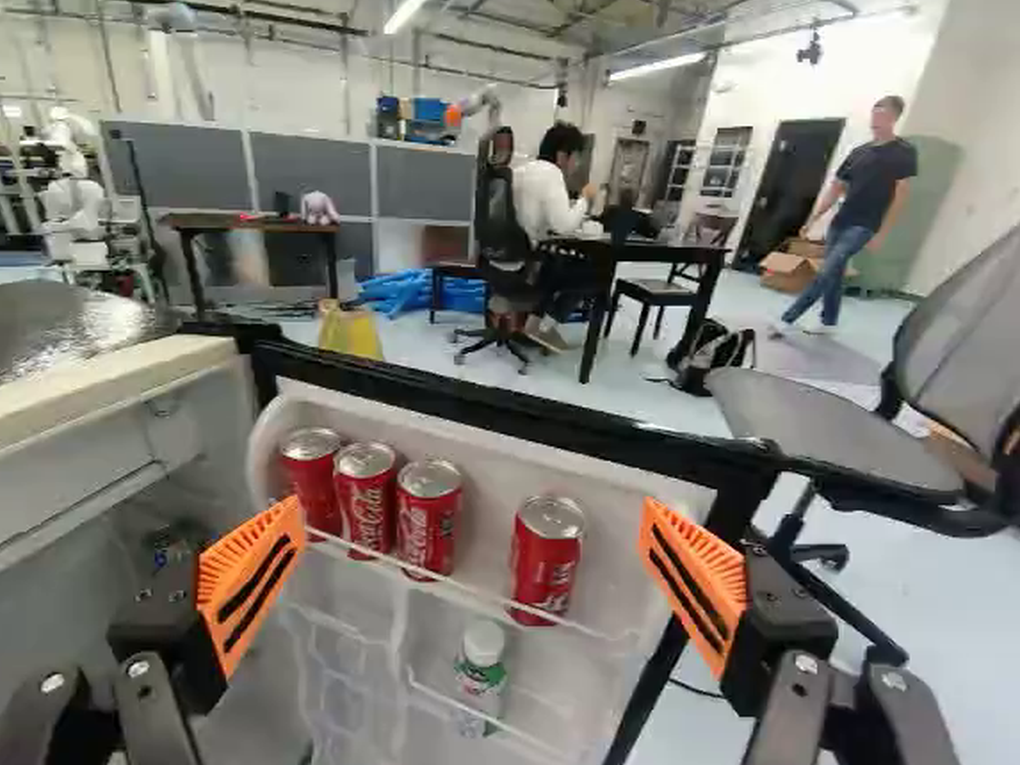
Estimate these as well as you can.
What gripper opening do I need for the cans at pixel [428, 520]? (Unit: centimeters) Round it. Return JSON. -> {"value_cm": 5}
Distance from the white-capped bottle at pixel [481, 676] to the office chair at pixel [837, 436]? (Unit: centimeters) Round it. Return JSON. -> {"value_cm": 93}
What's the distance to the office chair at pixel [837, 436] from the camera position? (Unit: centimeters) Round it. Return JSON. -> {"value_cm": 89}
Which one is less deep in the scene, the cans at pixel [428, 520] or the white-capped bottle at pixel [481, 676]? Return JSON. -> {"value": "cans"}
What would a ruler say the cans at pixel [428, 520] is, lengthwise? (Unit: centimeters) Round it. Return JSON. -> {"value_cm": 10}
